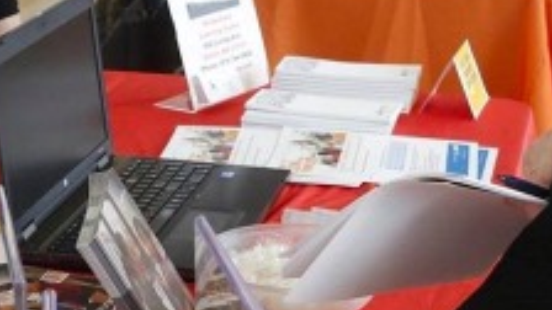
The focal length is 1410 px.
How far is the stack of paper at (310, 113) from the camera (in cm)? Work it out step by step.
Opposite edges: (244, 106), (398, 117)
Actual span ≈ 24.4 cm
Apparent span = sqrt((398 - 244)^2 + (117 - 106)^2) = 154 px
Distance = focal length * actual span / apparent span = 1410 * 24.4 / 154 = 223.4 cm
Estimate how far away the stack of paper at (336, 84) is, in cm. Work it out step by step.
Opposite edges: (275, 65), (418, 90)
Actual span ≈ 24.4 cm
Apparent span = sqrt((418 - 275)^2 + (90 - 65)^2) = 145 px
Distance = focal length * actual span / apparent span = 1410 * 24.4 / 145 = 237.3 cm
